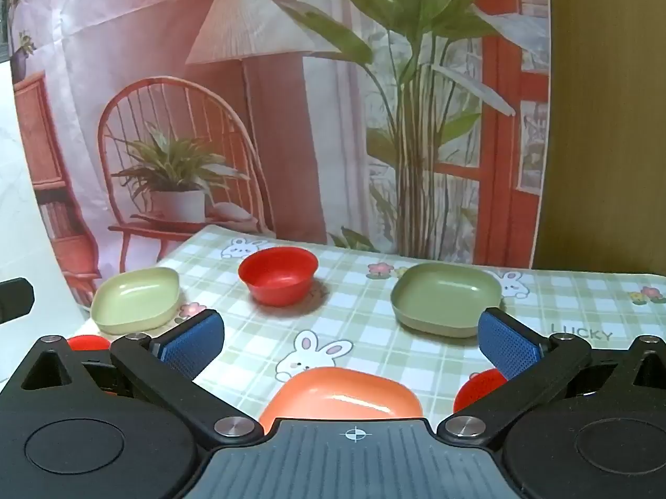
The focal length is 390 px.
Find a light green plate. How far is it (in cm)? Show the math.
Position in the image: (440, 299)
Endpoints: (391, 292), (495, 306)
Apparent span = √((495 - 391)² + (306 - 292)²) = 105 px
True span ≈ 14.9 cm
Distance from the camera = focal length · true span / apparent span = 390 · 14.9 / 105 = 55.3 cm
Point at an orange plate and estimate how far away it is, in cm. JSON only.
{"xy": [323, 391], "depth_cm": 38.8}
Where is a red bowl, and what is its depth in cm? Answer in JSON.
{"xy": [277, 266], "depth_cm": 61.2}
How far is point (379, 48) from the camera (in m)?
0.574
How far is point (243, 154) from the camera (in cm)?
72.5
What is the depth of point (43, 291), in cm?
100.9
